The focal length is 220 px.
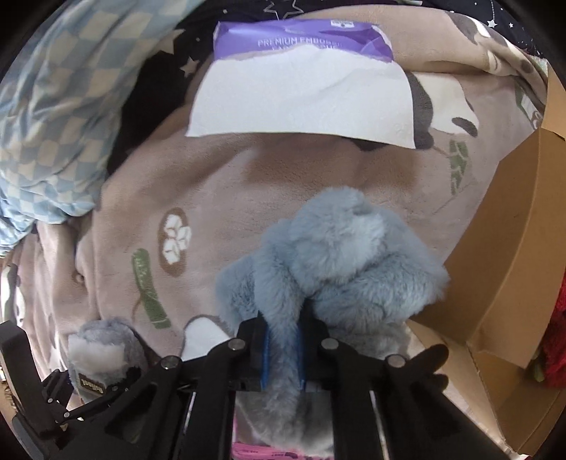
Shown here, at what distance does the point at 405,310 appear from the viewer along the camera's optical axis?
93mm

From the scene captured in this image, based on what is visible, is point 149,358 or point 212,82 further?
point 149,358

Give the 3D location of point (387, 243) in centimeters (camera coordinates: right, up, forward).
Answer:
(5.4, -0.1, 10.1)

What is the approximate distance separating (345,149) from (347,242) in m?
0.105

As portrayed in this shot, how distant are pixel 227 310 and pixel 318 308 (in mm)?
55

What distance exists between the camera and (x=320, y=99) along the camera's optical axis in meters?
0.111

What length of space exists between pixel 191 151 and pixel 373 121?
0.520 feet

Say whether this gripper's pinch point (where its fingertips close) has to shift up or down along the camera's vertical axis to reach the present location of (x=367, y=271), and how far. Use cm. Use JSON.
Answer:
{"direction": "up", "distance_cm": 2.2}

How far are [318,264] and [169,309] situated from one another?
0.511 ft

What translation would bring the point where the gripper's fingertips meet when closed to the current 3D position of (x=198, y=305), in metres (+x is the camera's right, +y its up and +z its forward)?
(-0.075, -0.020, 0.047)

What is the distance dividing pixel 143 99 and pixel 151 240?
159 mm

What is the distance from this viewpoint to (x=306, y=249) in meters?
0.105

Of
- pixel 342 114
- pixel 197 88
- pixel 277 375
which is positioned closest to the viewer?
pixel 277 375

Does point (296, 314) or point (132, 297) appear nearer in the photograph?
point (296, 314)

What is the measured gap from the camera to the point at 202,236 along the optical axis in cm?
18.1

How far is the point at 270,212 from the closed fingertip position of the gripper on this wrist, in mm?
74

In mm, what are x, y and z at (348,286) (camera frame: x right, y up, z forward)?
(33, -21, 101)

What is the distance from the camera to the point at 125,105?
5.98 inches

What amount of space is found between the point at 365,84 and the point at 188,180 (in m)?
0.168

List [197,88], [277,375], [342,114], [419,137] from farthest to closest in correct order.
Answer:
[197,88], [419,137], [342,114], [277,375]

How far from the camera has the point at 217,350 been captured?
0.073 metres

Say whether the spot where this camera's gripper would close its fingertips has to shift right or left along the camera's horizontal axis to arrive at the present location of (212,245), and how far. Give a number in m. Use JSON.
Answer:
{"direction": "left", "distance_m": 0.061}

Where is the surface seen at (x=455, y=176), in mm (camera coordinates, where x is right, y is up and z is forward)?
(157, 60, 142)

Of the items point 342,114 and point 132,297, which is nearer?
point 342,114

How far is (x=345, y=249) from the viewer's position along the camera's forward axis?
0.328 ft

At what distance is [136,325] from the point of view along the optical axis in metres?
0.176

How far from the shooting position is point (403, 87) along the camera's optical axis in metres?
0.098
